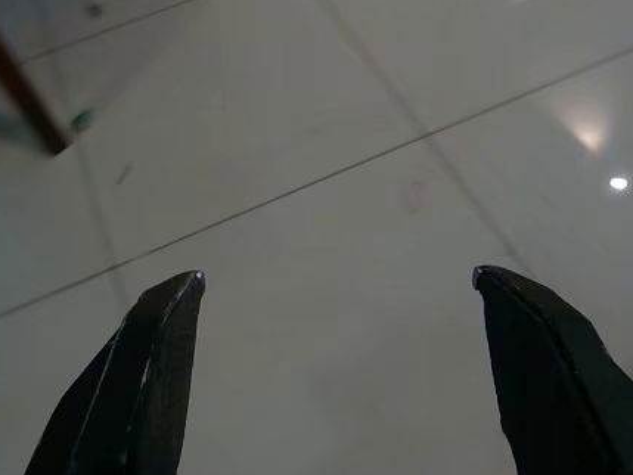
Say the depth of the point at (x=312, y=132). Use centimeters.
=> 93.1 centimeters
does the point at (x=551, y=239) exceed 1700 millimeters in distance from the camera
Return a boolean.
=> false
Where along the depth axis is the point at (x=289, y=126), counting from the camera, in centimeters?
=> 93.9 centimeters
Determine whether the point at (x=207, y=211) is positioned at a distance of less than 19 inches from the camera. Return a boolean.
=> false
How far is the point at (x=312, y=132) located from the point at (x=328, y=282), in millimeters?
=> 250 millimeters
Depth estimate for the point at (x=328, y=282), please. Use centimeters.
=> 82.6 centimeters
